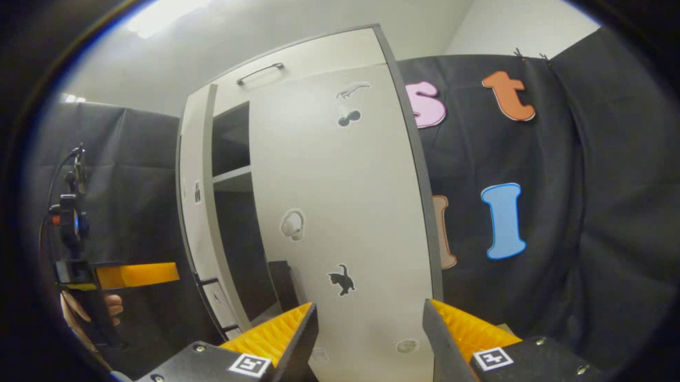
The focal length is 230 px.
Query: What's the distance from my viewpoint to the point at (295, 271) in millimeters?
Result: 354 millimetres.
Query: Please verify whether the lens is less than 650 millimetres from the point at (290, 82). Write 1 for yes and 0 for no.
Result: 1
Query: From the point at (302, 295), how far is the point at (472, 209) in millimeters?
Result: 592 millimetres.
